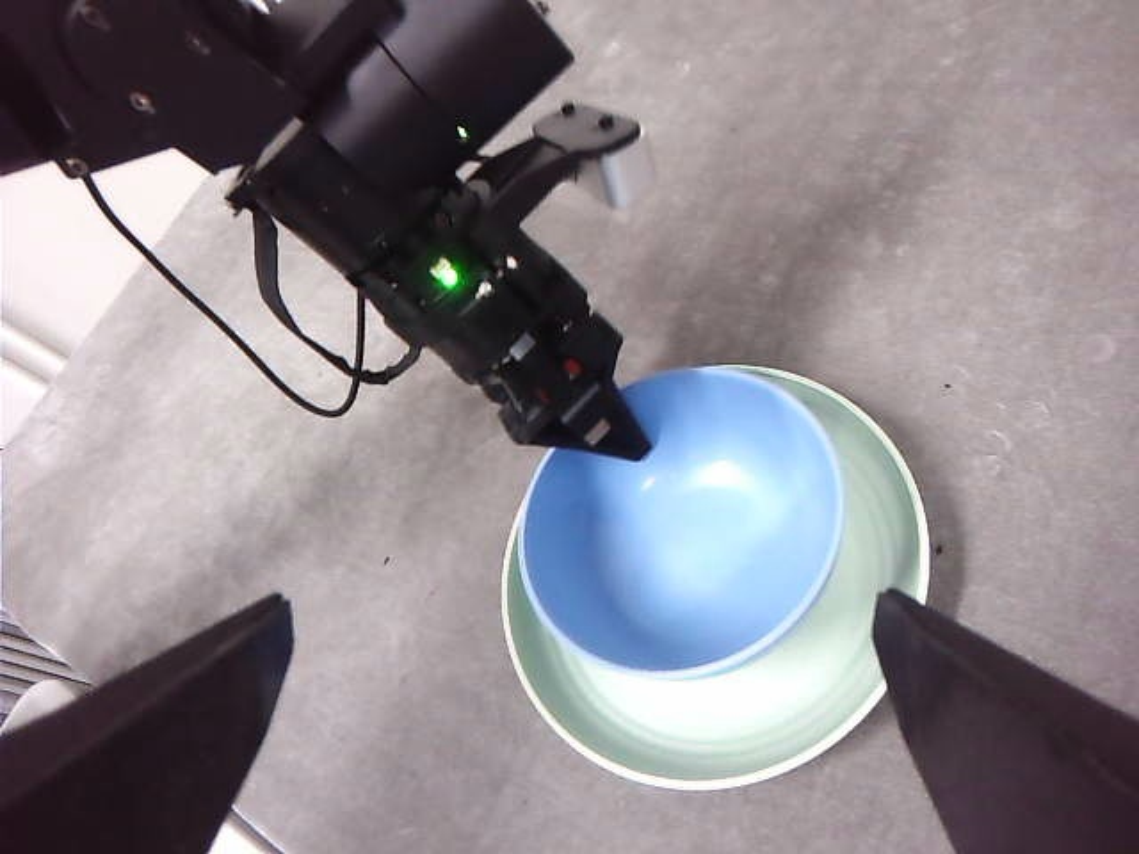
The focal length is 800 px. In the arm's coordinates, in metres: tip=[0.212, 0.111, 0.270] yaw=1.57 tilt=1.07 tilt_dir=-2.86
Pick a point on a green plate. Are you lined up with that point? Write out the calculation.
Green plate: pixel (748, 744)
Spot straight below the gripper: (881, 853)
Offset right in the image ≈ -0.045 m
Offset up in the image ≈ 0.043 m
Image right, in the arm's axes = (cos(yaw), sin(yaw)) = (cos(1.57), sin(1.57)) = (0.001, 1.000)
Image up, in the arm's axes = (-sin(yaw), cos(yaw)) = (-1.000, 0.001)
Move = offset right · image right + offset up · image up = -0.045 · (0.001, 1.000) + 0.043 · (-1.000, 0.001) = (-0.043, -0.045) m
Goal = tip + move = (0.212, 0.111) + (-0.043, -0.045) = (0.169, 0.066) m
Length of the move = √((-0.043)² + (-0.045)²) = 0.062 m
Lined up (within 0.02 m)? 0.062 ≥ 0.02, so no
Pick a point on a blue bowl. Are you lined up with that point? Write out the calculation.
Blue bowl: pixel (687, 516)
Spot straight below the gripper: (881, 853)
Offset right in the image ≈ -0.052 m
Offset up in the image ≈ 0.138 m
Image right, in the arm's axes = (cos(yaw), sin(yaw)) = (cos(1.57), sin(1.57)) = (0.001, 1.000)
Image up, in the arm's axes = (-sin(yaw), cos(yaw)) = (-1.000, 0.001)
Move = offset right · image right + offset up · image up = -0.052 · (0.001, 1.000) + 0.138 · (-1.000, 0.001) = (-0.138, -0.052) m
Goal = tip + move = (0.212, 0.111) + (-0.138, -0.052) = (0.074, 0.059) m
Length of the move = √((-0.138)² + (-0.052)²) = 0.147 m
Lined up (within 0.02 m)? 0.147 ≥ 0.02, so no
